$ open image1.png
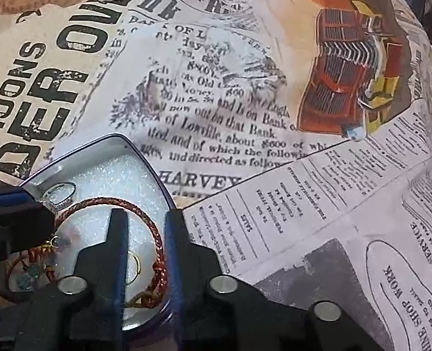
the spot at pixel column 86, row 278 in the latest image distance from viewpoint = 8.2 cm
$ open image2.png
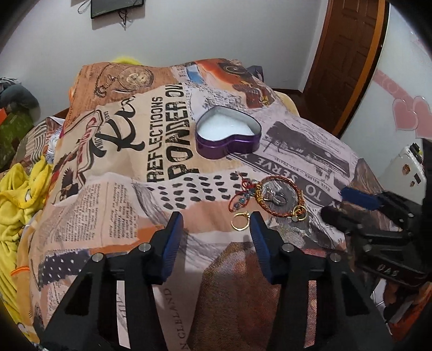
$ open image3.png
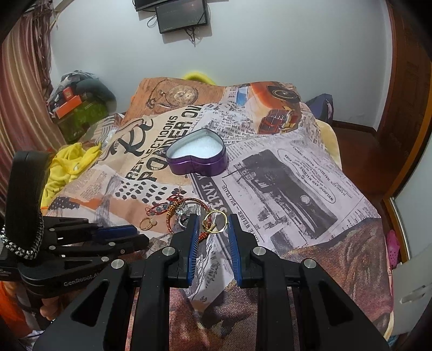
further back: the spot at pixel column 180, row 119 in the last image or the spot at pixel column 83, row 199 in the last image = The spot at pixel column 180, row 119 in the last image
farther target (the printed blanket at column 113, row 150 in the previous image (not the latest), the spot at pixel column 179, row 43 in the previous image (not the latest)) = The spot at pixel column 179, row 43 in the previous image (not the latest)
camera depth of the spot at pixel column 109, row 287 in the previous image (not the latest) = 5.2 cm
